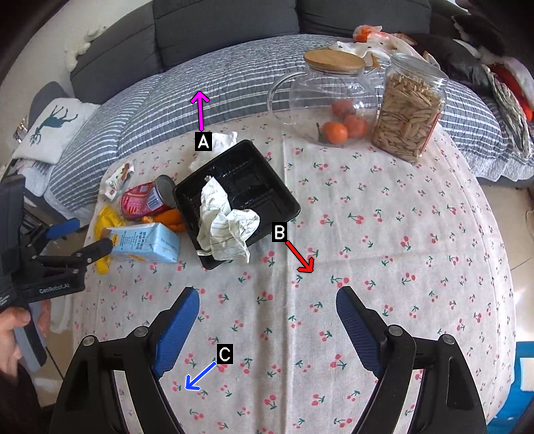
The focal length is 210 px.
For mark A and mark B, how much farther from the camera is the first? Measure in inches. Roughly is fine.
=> 5 inches
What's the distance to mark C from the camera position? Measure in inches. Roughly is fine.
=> 7 inches
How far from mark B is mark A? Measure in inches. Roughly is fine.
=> 16 inches
